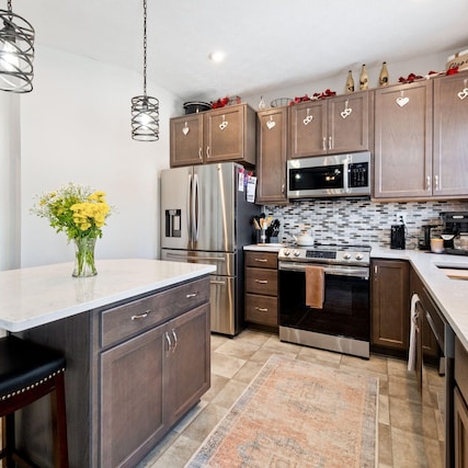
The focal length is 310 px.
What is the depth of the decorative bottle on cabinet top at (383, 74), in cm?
302.9
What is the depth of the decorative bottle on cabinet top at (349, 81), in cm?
315.2
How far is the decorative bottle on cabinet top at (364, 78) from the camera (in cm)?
308.6
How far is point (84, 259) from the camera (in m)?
1.679
